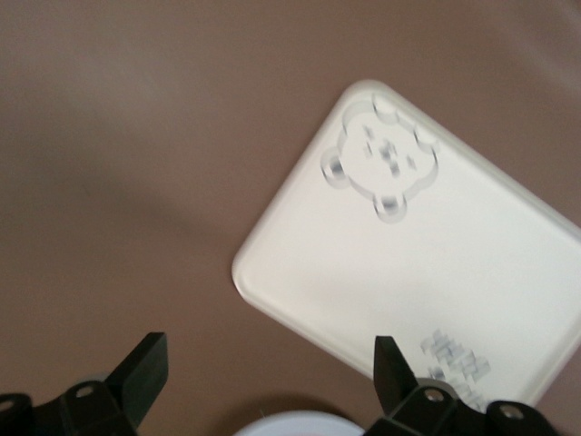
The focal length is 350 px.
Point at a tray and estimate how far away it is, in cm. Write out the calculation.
Location: (428, 273)
Opposite edges: (360, 371), (495, 167)
Span in the image = √((495 - 360)² + (371 - 167)²) = 245 px
Physical span ≈ 27.3 cm
Depth = focal length · physical span / span in the image = 350 · 27.3 / 245 = 39.0 cm
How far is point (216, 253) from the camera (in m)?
0.381
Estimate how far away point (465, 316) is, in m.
0.397
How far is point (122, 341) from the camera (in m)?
0.383
